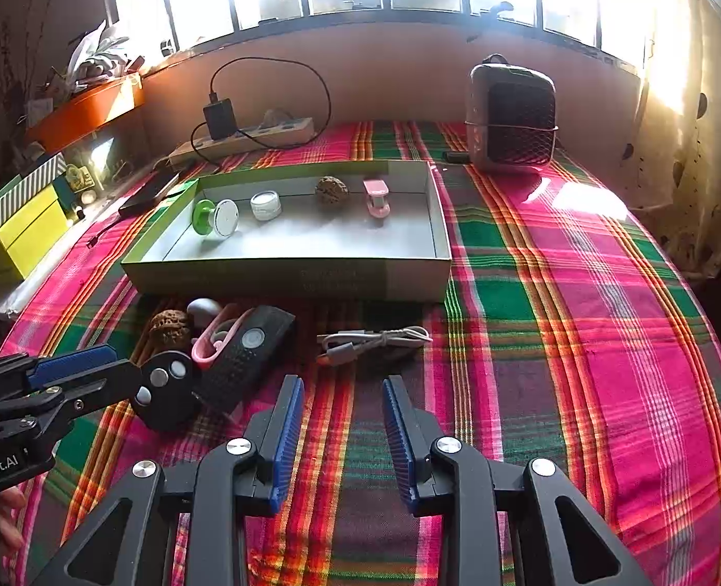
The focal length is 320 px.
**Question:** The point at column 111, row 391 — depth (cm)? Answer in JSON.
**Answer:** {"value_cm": 10.7}

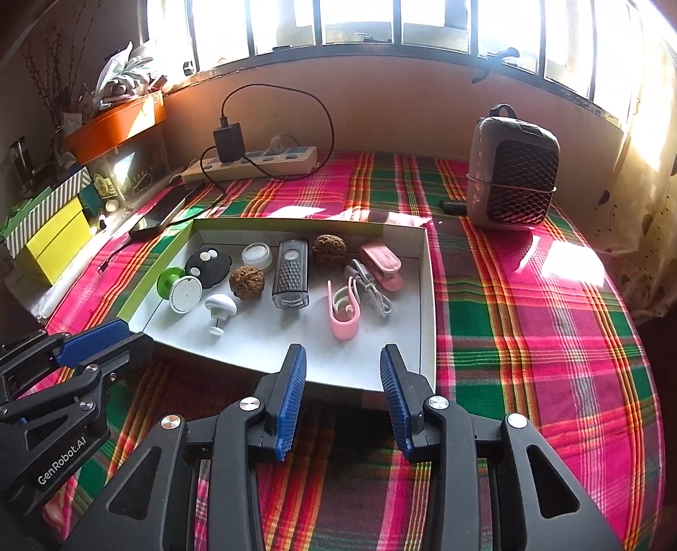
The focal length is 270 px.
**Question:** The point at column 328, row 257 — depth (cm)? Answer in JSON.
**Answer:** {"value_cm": 22.4}

